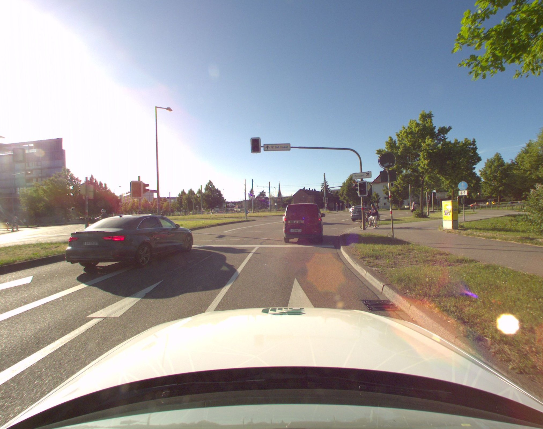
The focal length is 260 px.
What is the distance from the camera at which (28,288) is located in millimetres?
5456

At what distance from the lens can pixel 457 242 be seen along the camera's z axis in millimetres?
8925

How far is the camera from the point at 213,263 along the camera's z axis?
7438mm

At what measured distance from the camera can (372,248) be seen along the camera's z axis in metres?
8.31

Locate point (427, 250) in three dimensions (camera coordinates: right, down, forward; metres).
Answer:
(4.64, 1.05, 7.60)

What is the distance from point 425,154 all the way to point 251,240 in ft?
59.6

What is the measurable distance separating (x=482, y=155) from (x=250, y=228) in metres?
28.4

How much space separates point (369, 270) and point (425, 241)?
5241 mm

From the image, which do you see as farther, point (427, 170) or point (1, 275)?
point (427, 170)

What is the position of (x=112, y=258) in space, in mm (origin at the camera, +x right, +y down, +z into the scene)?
(-3590, 968, 6032)

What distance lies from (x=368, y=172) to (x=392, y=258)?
10714 mm

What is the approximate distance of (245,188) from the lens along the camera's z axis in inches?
1214

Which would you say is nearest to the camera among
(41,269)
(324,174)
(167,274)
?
(167,274)

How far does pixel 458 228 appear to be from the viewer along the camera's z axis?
12.6 m

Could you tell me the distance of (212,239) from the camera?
1353cm

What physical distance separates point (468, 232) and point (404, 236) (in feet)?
9.36

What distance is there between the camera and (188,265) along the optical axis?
287 inches

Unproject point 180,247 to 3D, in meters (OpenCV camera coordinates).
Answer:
(-3.17, 1.12, 9.19)

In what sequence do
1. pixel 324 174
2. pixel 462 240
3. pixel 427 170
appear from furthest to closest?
pixel 324 174, pixel 427 170, pixel 462 240

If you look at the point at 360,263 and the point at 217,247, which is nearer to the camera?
the point at 360,263

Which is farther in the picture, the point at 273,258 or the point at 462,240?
the point at 462,240

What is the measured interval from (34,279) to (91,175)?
79.9 meters

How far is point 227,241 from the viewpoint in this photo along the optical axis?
12064 millimetres
